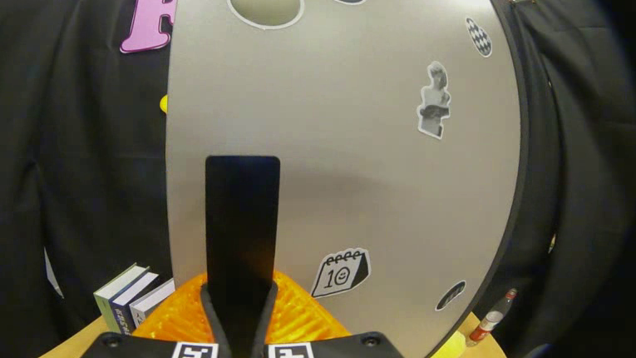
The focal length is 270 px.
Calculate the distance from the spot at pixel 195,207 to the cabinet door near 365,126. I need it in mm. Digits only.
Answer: 112
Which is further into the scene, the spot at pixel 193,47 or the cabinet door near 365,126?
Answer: cabinet door near 365,126
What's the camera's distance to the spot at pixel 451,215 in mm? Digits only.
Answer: 228
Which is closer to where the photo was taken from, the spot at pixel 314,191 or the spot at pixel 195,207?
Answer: spot at pixel 195,207
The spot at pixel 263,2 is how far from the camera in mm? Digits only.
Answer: 132
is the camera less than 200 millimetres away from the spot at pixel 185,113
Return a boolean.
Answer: true
